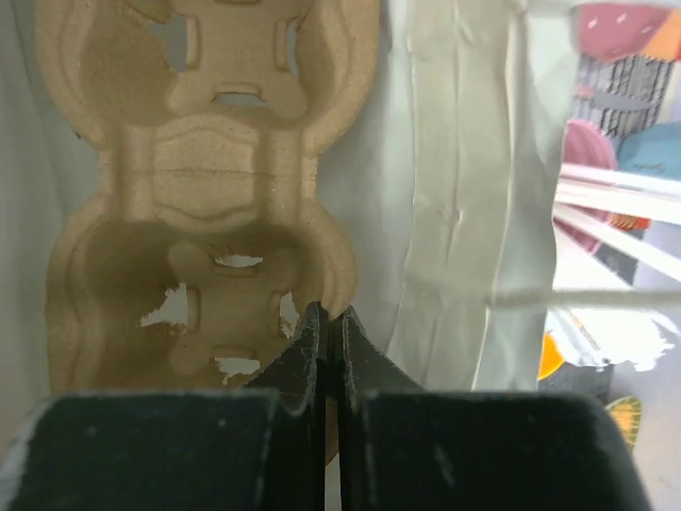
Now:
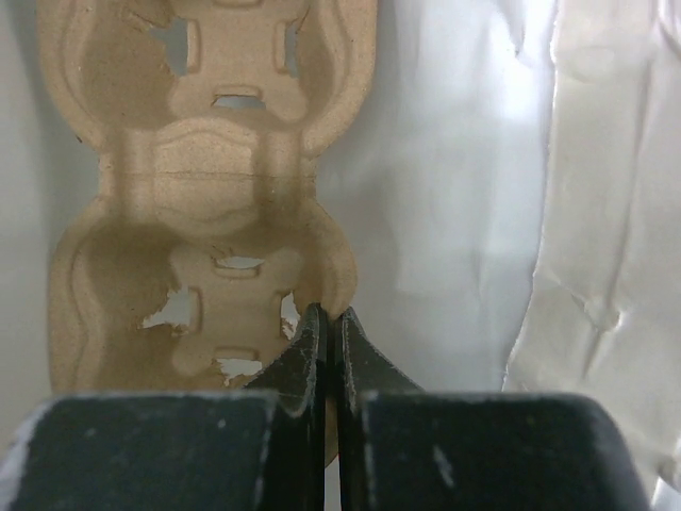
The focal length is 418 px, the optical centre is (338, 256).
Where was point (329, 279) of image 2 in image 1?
moved
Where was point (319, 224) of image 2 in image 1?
moved
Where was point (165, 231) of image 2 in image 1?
moved
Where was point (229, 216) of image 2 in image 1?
moved
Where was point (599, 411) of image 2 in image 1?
on the gripper
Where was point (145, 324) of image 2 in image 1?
moved
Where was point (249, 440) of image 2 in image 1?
on the gripper
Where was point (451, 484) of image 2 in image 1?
on the gripper
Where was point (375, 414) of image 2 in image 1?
on the gripper
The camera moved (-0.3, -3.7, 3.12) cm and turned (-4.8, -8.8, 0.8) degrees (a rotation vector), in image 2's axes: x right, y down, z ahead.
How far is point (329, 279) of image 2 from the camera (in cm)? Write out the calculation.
Match in image 1: it moved, so can't triangulate
Depth by eye ≈ 13.5 cm
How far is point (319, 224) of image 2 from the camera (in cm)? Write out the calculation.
Match in image 1: it moved, so can't triangulate
Depth by eye ≈ 13.4 cm
